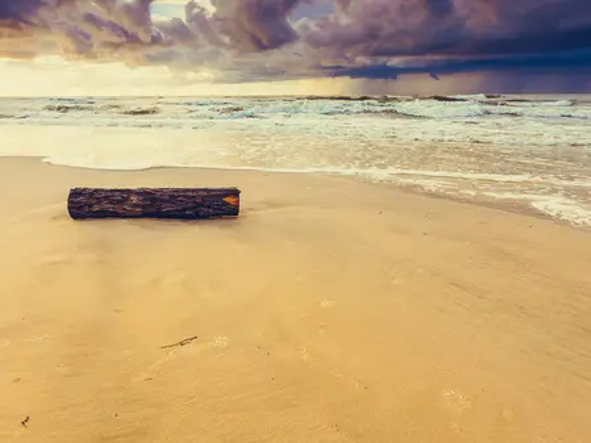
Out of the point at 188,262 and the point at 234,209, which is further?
the point at 234,209

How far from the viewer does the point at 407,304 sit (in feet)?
10.4

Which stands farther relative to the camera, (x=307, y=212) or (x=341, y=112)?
(x=341, y=112)

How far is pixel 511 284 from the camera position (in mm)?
3533

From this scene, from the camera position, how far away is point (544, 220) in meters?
5.35

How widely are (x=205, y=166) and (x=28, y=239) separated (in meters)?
4.74

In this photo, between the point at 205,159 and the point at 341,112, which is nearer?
the point at 205,159

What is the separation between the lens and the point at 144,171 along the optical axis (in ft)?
25.8

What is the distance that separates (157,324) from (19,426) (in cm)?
96

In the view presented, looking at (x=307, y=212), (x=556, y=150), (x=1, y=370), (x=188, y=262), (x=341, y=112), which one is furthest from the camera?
(x=341, y=112)

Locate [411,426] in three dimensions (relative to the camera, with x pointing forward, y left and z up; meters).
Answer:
(2.05, -0.54, -0.96)

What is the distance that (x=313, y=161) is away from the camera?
31.7ft

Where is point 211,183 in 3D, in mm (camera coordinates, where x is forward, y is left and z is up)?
(6965, 1376, 621)

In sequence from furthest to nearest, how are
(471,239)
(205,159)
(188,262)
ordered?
(205,159)
(471,239)
(188,262)

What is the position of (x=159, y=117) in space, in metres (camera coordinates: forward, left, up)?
(26.57, 8.49, 6.50)

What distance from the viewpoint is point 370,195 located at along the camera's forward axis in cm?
639

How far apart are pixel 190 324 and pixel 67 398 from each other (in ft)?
2.77

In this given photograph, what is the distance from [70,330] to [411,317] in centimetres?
222

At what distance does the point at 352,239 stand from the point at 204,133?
13112 mm

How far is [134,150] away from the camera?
11.1 metres

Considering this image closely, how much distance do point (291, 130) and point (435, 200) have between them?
11.8 metres

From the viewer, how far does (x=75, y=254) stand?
3.82m

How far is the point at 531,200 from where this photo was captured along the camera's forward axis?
20.8ft
